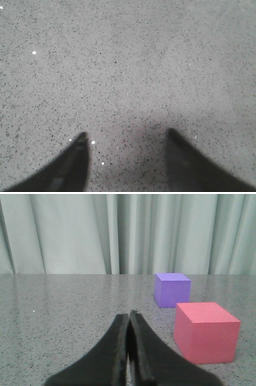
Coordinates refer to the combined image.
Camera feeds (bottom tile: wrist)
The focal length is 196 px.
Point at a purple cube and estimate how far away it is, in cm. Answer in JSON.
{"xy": [172, 289], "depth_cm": 39.8}
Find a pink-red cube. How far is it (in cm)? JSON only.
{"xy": [206, 332], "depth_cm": 23.7}
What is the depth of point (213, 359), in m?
0.250
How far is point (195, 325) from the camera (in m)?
0.233
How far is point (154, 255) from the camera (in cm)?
67.7
